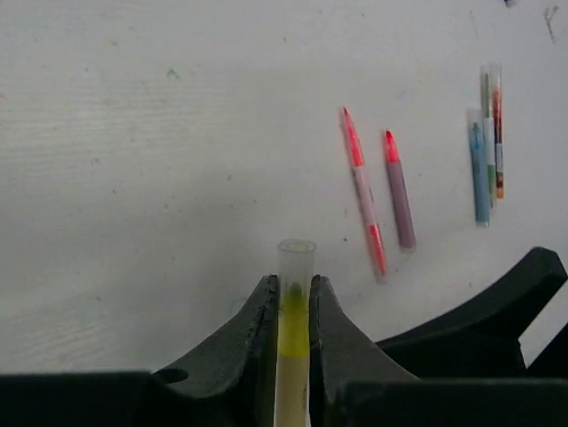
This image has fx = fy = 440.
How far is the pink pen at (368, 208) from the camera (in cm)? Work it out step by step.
Real size ≈ 14.0 cm
Endpoints: (345, 108), (384, 278)
Apparent size = √((384 − 345)² + (278 − 108)²) = 174 px
Distance = focal length × real size ÷ apparent size = 440 × 14.0 ÷ 174 = 35.4 cm
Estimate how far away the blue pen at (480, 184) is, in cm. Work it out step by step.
Real size ≈ 11.9 cm
Endpoints: (474, 110), (484, 226)
Apparent size = √((484 − 474)² + (226 − 110)²) = 116 px
Distance = focal length × real size ÷ apparent size = 440 × 11.9 ÷ 116 = 45.1 cm
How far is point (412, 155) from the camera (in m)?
0.39
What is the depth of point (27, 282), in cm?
21.3
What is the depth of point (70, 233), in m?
0.22
